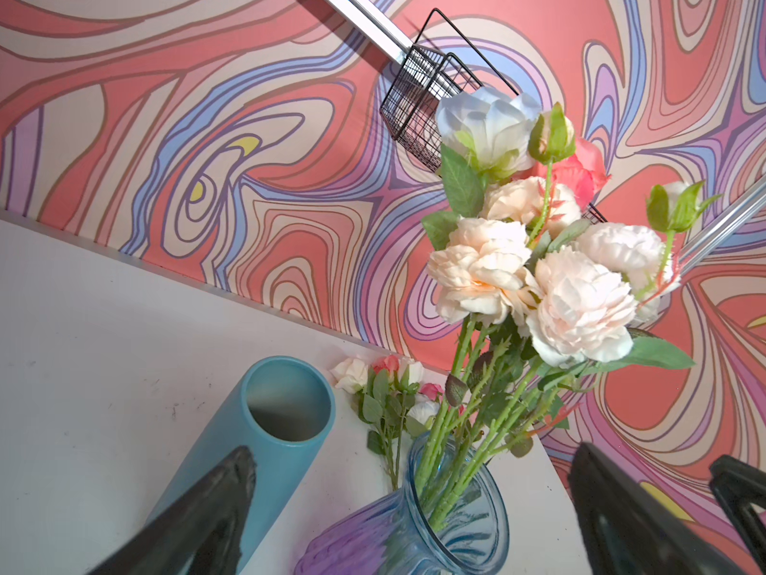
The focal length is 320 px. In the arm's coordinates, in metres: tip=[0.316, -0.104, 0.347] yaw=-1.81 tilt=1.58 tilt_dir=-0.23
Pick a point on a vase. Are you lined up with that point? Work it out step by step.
Vase: pixel (386, 542)
Where the gripper would land if lowered straight down: below the picture
Error right in the picture: about 0.107 m
Error up in the picture: about 0.087 m
Picture right, in the arm's axes = (cos(yaw), sin(yaw)) = (cos(-1.81), sin(-1.81)) = (-0.237, -0.972)
Picture up, in the arm's axes = (-sin(yaw), cos(yaw)) = (0.972, -0.237)
Move = error right * picture right + error up * picture up = 0.107 * (-0.237, -0.972) + 0.087 * (0.972, -0.237) = (0.059, -0.125) m
Goal = tip + move = (0.316, -0.104) + (0.059, -0.125) = (0.375, -0.229) m
Distance to move = sqrt(0.059^2 + (-0.125)^2) = 0.138 m
Lined up (within 0.02 m)? 0.138 >= 0.02, so no
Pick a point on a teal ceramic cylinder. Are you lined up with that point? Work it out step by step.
Teal ceramic cylinder: pixel (268, 392)
Where the gripper would land if lowered straight down: below the picture
Error right in the picture: about -0.031 m
Error up in the picture: about 0.136 m
Picture right, in the arm's axes = (cos(yaw), sin(yaw)) = (cos(-1.81), sin(-1.81)) = (-0.237, -0.972)
Picture up, in the arm's axes = (-sin(yaw), cos(yaw)) = (0.972, -0.237)
Move = error right * picture right + error up * picture up = -0.031 * (-0.237, -0.972) + 0.136 * (0.972, -0.237) = (0.140, -0.002) m
Goal = tip + move = (0.316, -0.104) + (0.140, -0.002) = (0.456, -0.106) m
Distance to move = sqrt(0.140^2 + (-0.002)^2) = 0.140 m
Lined up (within 0.02 m)? 0.140 >= 0.02, so no
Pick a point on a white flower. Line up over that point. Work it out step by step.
White flower: pixel (577, 324)
Where the gripper would land if lowered straight down: below the picture
Error right in the picture: about 0.083 m
Error up in the picture: about 0.087 m
Picture right, in the arm's axes = (cos(yaw), sin(yaw)) = (cos(-1.81), sin(-1.81)) = (-0.237, -0.972)
Picture up, in the arm's axes = (-sin(yaw), cos(yaw)) = (0.972, -0.237)
Move = error right * picture right + error up * picture up = 0.083 * (-0.237, -0.972) + 0.087 * (0.972, -0.237) = (0.065, -0.101) m
Goal = tip + move = (0.316, -0.104) + (0.065, -0.101) = (0.381, -0.205) m
Distance to move = sqrt(0.065^2 + (-0.101)^2) = 0.120 m
Lined up already (within 0.02 m)? 0.120 >= 0.02, so no
